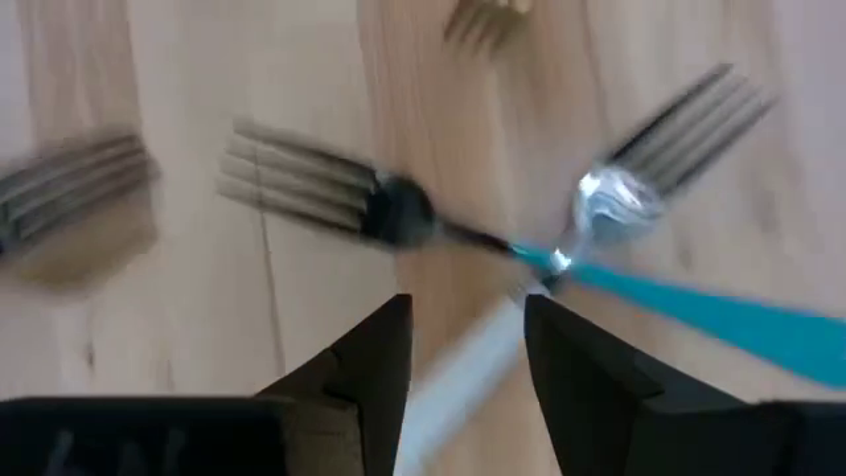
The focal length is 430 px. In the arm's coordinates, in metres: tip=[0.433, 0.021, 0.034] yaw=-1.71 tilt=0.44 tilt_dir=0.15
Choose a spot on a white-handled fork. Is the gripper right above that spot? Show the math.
White-handled fork: at (455, 384)
Spot straight below the gripper: (477, 302)
Gap right in the image ≈ -0.007 m
Gap up in the image ≈ -0.027 m
Image right, in the arm's axes = (cos(yaw), sin(yaw)) = (cos(-1.71), sin(-1.71)) = (-0.139, -0.990)
Image up, in the arm's axes = (-sin(yaw), cos(yaw)) = (0.990, -0.139)
Move = gap right * image right + gap up * image up = -0.007 * (-0.139, -0.990) + (-0.027) * (0.990, -0.139) = (-0.026, 0.011) m
New position = tip + move = (0.433, 0.021) + (-0.026, 0.011) = (0.407, 0.032) m
Distance to move = sqrt((-0.026)^2 + 0.011^2) = 0.028 m
Lined up (within 0.02 m)? 0.028 >= 0.02, so no
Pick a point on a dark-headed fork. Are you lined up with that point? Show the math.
Dark-headed fork: at (307, 184)
Spot straight below the gripper: (477, 302)
Gap right in the image ≈ -0.058 m
Gap up in the image ≈ 0.040 m
Image right, in the arm's axes = (cos(yaw), sin(yaw)) = (cos(-1.71), sin(-1.71)) = (-0.139, -0.990)
Image up, in the arm's axes = (-sin(yaw), cos(yaw)) = (0.990, -0.139)
Move = gap right * image right + gap up * image up = -0.058 * (-0.139, -0.990) + 0.040 * (0.990, -0.139) = (0.048, 0.052) m
New position = tip + move = (0.433, 0.021) + (0.048, 0.052) = (0.481, 0.073) m
Distance to move = sqrt(0.048^2 + 0.052^2) = 0.071 m
Lined up (within 0.02 m)? 0.071 >= 0.02, so no
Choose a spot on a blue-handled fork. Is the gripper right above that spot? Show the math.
Blue-handled fork: at (699, 314)
Spot straight below the gripper: (477, 302)
Gap right in the image ≈ 0.069 m
Gap up in the image ≈ -0.002 m
Image right, in the arm's axes = (cos(yaw), sin(yaw)) = (cos(-1.71), sin(-1.71)) = (-0.139, -0.990)
Image up, in the arm's axes = (-sin(yaw), cos(yaw)) = (0.990, -0.139)
Move = gap right * image right + gap up * image up = 0.069 * (-0.139, -0.990) + (-0.002) * (0.990, -0.139) = (-0.012, -0.068) m
New position = tip + move = (0.433, 0.021) + (-0.012, -0.068) = (0.421, -0.047) m
Distance to move = sqrt((-0.012)^2 + (-0.068)^2) = 0.069 m
Lined up (within 0.02 m)? 0.069 >= 0.02, so no
